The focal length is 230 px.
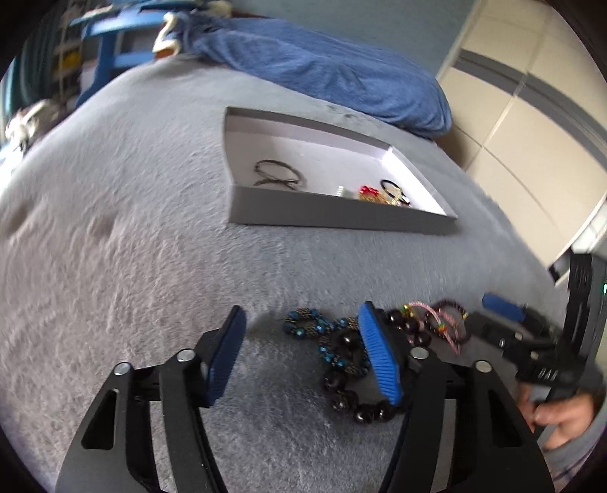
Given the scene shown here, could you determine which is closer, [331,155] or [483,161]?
[331,155]

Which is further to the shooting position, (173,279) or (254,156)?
(254,156)

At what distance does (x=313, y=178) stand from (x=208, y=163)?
0.119 m

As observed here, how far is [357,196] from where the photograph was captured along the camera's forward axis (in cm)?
26.8

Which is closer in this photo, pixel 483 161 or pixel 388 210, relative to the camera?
pixel 388 210

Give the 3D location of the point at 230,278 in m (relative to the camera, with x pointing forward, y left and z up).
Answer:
(0.142, 0.046, -0.018)

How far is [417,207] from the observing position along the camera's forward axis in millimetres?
315

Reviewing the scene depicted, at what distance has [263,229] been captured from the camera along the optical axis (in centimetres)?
18.1

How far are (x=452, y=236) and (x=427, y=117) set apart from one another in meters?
0.856

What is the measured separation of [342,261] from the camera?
0.188 m

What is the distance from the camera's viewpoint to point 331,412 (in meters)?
0.105

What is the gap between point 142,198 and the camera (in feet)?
0.509

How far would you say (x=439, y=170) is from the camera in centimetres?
60.9

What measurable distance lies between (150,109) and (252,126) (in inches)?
7.09

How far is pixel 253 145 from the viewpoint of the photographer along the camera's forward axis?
26.8cm

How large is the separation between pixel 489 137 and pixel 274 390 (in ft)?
6.006

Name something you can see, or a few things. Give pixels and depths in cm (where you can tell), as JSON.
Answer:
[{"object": "blue bead bracelet", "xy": [307, 328]}, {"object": "cream padded wall", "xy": [537, 155]}, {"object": "large black bead bracelet", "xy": [343, 394]}, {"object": "grey shallow box", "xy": [334, 218], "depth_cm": 19.9}]

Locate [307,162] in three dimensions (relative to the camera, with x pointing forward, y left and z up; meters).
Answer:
(0.284, -0.005, 0.113)
